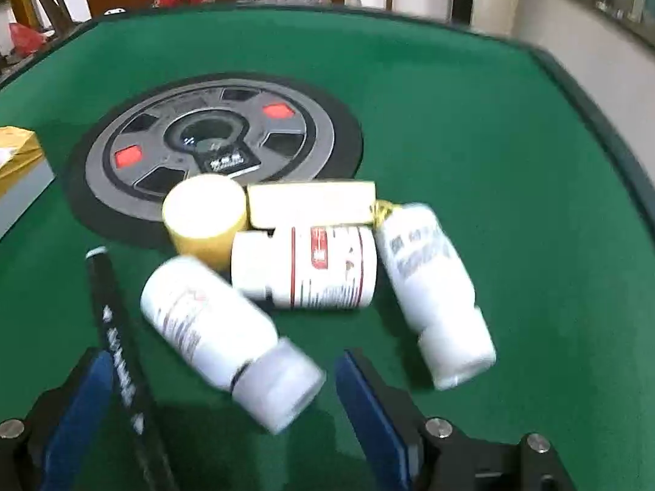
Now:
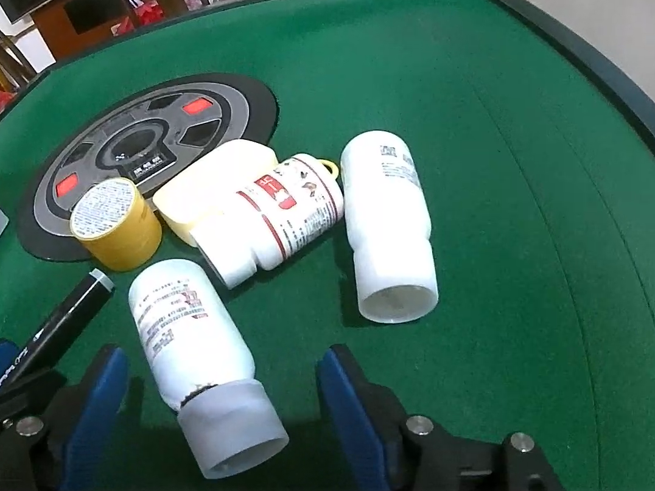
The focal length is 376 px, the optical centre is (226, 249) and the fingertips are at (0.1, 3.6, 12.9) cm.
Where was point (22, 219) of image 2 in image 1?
[71, 180]
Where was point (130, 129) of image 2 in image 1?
[203, 115]
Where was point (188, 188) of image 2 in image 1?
[289, 205]
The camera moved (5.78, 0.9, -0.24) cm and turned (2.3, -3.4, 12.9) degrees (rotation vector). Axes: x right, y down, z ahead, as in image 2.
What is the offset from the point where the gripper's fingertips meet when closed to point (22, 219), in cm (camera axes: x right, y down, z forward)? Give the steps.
Match in image 1: (71, 180)
Lens distortion: too large to triangulate
Depth ≈ 27.3 cm
Right of the camera ≈ -16.6 cm
Down from the camera ≈ -2.4 cm
Offset = (right, down, depth) - fingertips = (-16.6, -2.4, 27.3) - (0.1, 3.6, 12.9) = (-16.7, -6.0, 14.4) cm
Would the fingertips close on that exact spot? no
